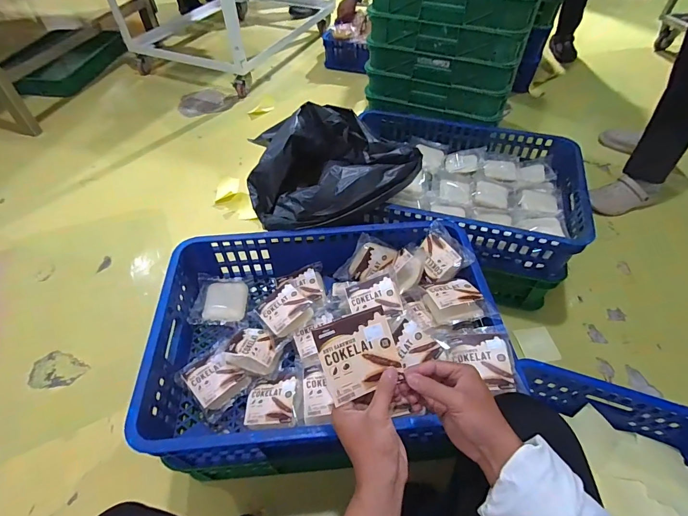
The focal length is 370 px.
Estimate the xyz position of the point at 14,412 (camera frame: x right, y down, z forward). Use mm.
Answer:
(-720, 337, 808)

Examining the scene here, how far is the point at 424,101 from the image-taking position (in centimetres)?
106.3

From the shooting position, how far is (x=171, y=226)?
3.929 feet

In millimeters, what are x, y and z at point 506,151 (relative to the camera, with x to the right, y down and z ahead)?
(471, -308, 1074)

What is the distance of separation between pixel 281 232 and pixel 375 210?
22.3 cm

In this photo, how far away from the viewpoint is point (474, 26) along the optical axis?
0.896 m

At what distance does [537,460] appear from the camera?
0.361 meters

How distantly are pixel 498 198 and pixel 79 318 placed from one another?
45.81 inches

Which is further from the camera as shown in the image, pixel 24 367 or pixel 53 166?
pixel 53 166

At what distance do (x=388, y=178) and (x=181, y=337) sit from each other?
1.772 feet

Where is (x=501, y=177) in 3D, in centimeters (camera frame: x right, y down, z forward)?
(43.3, -22.1, 102.1)

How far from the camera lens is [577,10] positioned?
1.937 metres

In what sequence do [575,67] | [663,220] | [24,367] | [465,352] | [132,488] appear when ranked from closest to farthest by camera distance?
[465,352] → [132,488] → [24,367] → [663,220] → [575,67]

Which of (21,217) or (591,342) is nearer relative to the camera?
(591,342)

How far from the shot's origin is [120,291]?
1.041 meters

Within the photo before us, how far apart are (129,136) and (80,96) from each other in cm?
50.5

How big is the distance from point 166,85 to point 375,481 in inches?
78.19

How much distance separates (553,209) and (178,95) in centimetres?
165.1

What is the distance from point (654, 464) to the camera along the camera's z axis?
2.361 feet

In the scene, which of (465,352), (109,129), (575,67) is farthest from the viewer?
(575,67)

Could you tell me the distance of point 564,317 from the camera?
3.151 feet

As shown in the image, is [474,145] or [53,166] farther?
[53,166]

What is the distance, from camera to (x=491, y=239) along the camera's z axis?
0.840 m
